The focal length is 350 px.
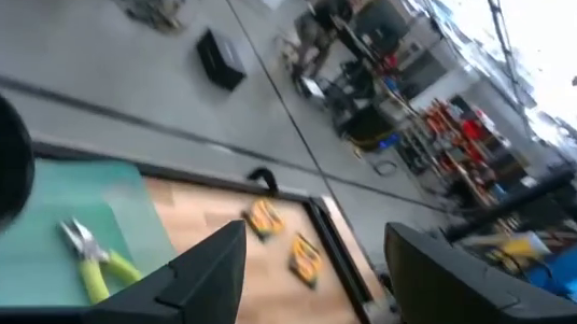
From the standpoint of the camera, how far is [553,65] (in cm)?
432.6

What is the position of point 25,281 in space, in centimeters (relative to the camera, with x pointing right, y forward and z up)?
(-26.3, 33.7, -11.9)

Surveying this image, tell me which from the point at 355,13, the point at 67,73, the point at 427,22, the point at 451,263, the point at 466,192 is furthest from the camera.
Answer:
the point at 466,192

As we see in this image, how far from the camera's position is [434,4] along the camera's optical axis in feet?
15.416

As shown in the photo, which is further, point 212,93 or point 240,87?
point 240,87

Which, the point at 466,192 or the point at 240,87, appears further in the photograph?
the point at 466,192

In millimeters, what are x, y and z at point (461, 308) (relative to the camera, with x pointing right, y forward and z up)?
(34, 67, -29)

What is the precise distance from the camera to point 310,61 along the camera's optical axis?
14.574ft

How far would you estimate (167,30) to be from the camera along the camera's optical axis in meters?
3.010

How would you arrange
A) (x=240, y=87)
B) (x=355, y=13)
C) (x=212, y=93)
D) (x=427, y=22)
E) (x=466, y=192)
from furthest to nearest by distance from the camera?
1. (x=466, y=192)
2. (x=427, y=22)
3. (x=355, y=13)
4. (x=240, y=87)
5. (x=212, y=93)

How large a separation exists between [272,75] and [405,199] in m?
2.597

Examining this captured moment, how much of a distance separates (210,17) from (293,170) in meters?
1.931

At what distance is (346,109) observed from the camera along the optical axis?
4.663 meters

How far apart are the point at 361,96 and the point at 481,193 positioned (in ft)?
7.747

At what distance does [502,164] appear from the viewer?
4858mm

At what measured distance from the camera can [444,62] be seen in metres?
4.819

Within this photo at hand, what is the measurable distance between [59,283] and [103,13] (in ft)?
8.572

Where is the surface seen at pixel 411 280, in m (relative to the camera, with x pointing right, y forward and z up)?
(0.031, 0.087, -0.030)

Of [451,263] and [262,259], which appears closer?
[451,263]

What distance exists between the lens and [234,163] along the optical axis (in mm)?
2466

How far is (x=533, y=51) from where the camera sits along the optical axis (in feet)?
14.337

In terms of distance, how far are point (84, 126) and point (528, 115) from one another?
199.83 inches

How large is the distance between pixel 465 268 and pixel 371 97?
4593 mm
